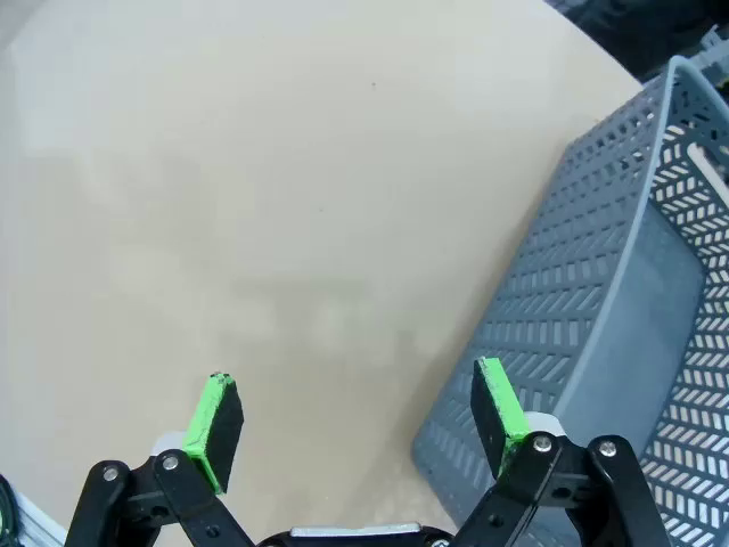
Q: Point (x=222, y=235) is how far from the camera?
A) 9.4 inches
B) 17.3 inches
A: A)
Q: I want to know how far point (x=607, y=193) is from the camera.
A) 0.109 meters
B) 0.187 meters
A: B)
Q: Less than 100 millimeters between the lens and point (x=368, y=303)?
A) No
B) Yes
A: A)
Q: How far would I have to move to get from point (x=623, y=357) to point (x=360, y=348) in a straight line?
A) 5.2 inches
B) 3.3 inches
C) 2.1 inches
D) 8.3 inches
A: D)
